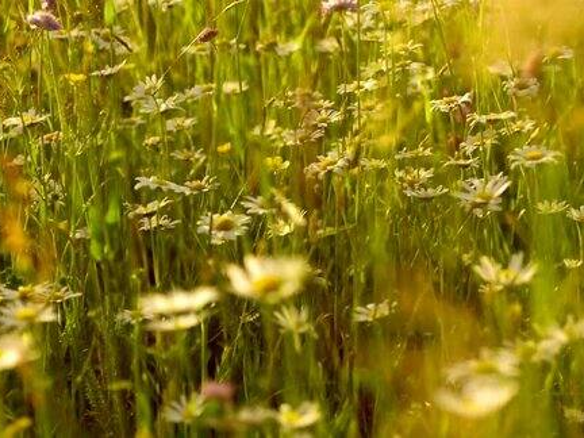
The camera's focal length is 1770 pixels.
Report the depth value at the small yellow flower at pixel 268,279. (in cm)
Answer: roughly 92.0 centimetres
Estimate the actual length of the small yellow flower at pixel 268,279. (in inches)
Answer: roughly 1.6 inches
